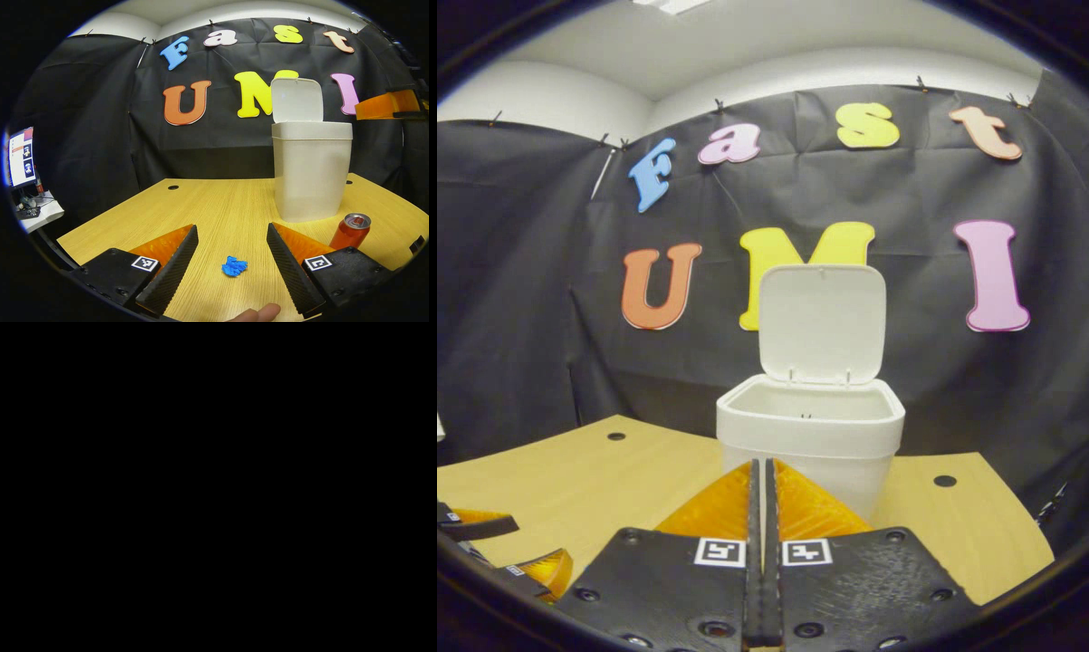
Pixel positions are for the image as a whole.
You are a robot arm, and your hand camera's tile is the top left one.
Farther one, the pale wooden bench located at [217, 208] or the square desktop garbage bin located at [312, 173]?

the pale wooden bench

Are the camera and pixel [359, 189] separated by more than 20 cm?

yes

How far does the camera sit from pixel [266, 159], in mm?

674 mm

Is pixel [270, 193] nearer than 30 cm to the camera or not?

no

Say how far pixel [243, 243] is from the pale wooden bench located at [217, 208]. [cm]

18.4 cm

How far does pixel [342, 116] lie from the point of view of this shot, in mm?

521 mm

